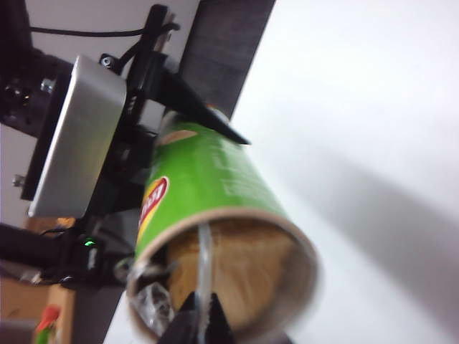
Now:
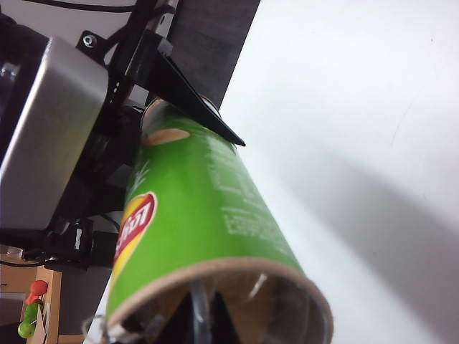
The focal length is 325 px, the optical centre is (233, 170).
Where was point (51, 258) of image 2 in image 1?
[66, 276]
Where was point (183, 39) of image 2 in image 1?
[194, 66]
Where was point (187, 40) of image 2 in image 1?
[198, 67]
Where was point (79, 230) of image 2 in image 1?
[94, 249]
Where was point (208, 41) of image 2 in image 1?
[218, 67]
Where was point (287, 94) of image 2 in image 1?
[287, 116]
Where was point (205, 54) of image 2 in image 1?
[215, 80]
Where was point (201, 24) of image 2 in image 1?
[212, 51]
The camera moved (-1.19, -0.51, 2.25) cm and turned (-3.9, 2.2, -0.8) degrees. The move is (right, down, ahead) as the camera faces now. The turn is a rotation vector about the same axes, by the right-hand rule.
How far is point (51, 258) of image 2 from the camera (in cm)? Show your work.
Same point in image 1: (66, 276)
Lens distortion: small
With the camera's turn undone = (66, 276) rotated by (3.9, -2.2, 0.8) degrees = (52, 252)
Disparity in y = 252 - 258 = -6 px, too small to triangulate
Estimated depth ≈ 46.4 cm
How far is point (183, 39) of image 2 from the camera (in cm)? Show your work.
Same point in image 1: (194, 66)
Lens distortion: small
With the camera's turn undone = (194, 66) rotated by (3.9, -2.2, 0.8) degrees = (182, 40)
Disparity in x = 182 - 183 = -1 px, too small to triangulate
Estimated depth ≈ 267.1 cm
